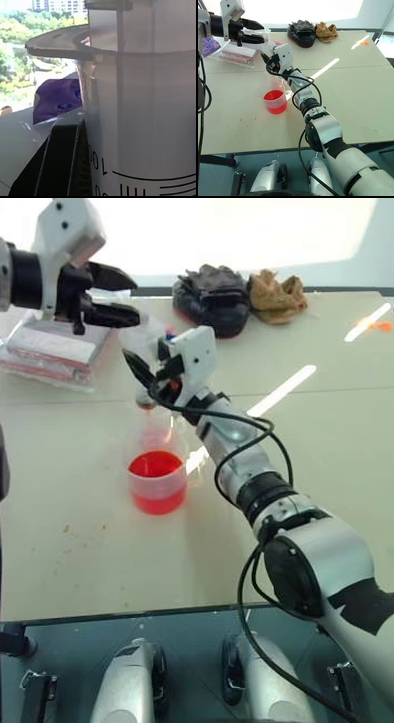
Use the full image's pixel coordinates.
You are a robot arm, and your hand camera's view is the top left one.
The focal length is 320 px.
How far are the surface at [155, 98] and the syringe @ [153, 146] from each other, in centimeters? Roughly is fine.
Approx. 1 centimeter
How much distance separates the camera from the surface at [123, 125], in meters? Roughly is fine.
Approx. 0.07 meters
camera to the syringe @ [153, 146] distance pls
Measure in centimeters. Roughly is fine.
Approx. 7 centimeters
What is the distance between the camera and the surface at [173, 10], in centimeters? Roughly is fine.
Approx. 7 centimeters
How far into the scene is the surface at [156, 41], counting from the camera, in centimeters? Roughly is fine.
Approx. 7 centimeters
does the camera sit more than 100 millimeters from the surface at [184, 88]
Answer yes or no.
No
